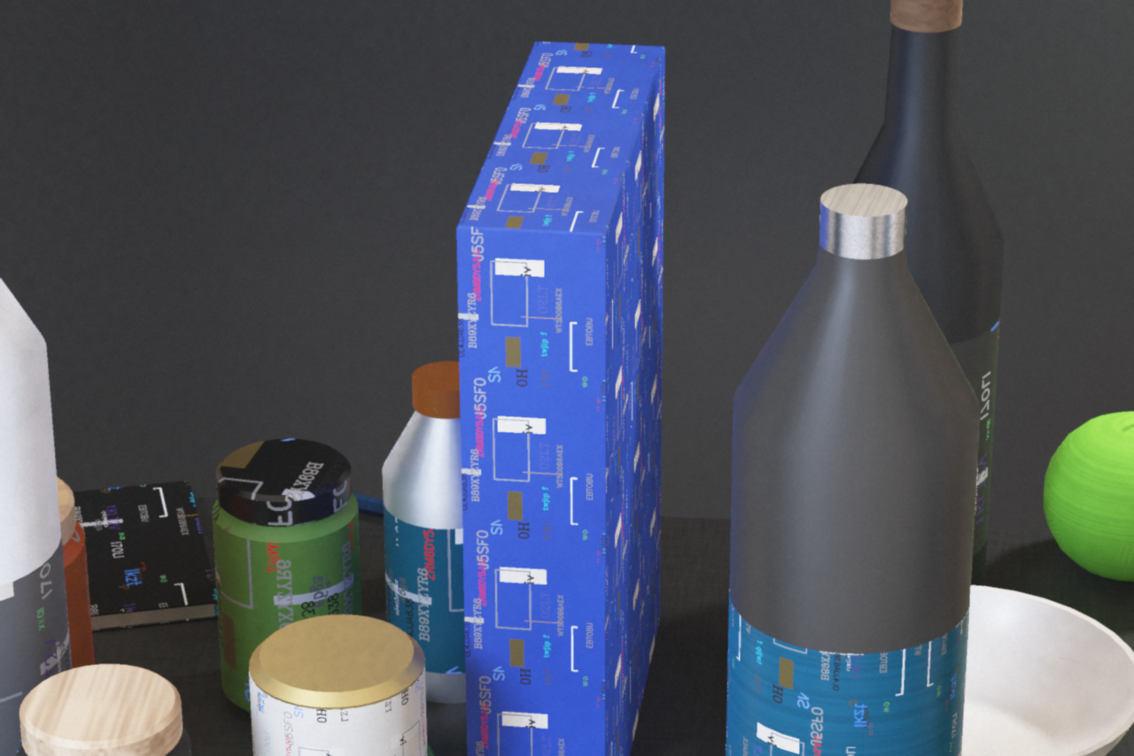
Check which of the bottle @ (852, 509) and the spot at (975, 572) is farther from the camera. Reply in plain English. The spot at (975, 572) sits farther back.
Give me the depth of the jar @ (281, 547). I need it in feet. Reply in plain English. Roughly 4.5 feet from the viewpoint.
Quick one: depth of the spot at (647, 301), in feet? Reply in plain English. The spot at (647, 301) sits about 4.5 feet away.
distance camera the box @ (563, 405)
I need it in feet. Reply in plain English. Maybe 4.1 feet.
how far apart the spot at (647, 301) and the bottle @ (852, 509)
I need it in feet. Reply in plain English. My estimate is 0.8 feet.
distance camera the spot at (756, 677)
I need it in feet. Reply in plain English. Close to 3.9 feet.
